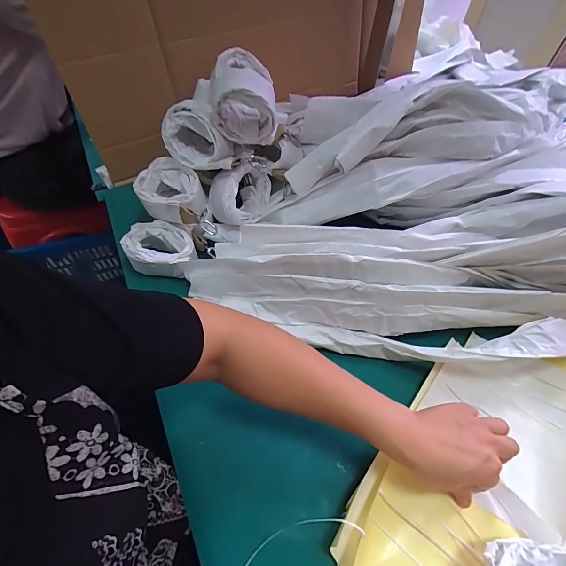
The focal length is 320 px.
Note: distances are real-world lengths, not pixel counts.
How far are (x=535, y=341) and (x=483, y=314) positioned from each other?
0.063m

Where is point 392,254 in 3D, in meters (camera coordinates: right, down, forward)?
(0.142, -0.038, 0.422)

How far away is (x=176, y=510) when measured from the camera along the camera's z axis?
1.427 feet

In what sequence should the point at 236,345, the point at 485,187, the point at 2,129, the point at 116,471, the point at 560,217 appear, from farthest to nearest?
1. the point at 2,129
2. the point at 485,187
3. the point at 560,217
4. the point at 236,345
5. the point at 116,471

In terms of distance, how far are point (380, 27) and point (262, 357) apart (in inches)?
25.51

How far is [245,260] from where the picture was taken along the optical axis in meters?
0.458

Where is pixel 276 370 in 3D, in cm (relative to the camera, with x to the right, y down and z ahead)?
(-0.6, 8.3, 30.9)

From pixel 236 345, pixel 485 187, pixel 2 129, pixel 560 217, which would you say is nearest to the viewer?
pixel 236 345

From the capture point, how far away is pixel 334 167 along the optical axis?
0.492 m

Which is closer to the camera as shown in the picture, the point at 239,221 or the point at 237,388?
the point at 237,388

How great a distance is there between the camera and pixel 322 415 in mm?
316

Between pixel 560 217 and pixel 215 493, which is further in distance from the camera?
pixel 560 217

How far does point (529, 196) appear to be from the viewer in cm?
47.3

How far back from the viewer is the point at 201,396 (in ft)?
1.357

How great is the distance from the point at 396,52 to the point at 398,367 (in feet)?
2.128

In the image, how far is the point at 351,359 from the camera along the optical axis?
0.444m

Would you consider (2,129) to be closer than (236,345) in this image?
No

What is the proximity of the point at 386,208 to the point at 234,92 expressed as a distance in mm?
292

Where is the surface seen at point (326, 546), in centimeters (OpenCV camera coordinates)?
(4.3, 26.5, 32.6)

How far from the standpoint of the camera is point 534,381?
0.416 m

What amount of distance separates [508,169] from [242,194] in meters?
0.441

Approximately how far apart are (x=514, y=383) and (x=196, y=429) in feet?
1.338

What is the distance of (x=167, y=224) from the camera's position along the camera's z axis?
51.9 centimetres
